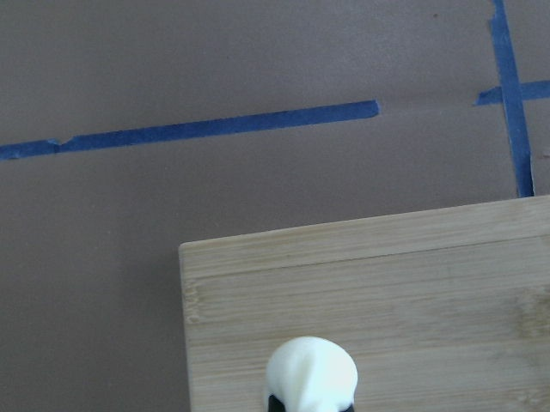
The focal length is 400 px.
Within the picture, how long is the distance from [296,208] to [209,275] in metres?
0.06

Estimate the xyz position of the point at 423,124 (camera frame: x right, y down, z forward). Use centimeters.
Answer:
(8.3, -4.6, 22.4)

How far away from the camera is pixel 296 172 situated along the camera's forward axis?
9.01 inches

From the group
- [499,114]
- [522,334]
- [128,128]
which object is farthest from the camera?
[128,128]

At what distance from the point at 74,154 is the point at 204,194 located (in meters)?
0.09

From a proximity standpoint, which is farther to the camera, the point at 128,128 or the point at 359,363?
the point at 128,128

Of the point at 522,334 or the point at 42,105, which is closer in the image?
the point at 522,334

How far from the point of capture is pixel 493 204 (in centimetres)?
19.8

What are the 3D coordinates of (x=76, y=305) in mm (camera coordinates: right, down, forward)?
(-117, 59, 233)

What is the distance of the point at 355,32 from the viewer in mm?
237

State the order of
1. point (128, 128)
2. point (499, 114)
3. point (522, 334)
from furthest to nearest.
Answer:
point (128, 128) → point (499, 114) → point (522, 334)

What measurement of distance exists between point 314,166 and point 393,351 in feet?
0.35

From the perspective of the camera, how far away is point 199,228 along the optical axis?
9.07 inches

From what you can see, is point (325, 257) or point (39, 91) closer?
point (325, 257)

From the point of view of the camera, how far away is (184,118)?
0.792ft

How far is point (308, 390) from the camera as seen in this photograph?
13.4 cm

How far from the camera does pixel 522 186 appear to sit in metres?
0.21

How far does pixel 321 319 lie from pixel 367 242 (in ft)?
0.15

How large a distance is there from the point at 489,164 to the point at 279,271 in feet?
0.42

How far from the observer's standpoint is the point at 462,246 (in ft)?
0.64

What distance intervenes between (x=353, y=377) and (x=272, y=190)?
0.11 meters

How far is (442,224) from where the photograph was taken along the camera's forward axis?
0.20 metres

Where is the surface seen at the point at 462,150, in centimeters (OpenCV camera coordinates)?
(10.3, -3.0, 22.0)
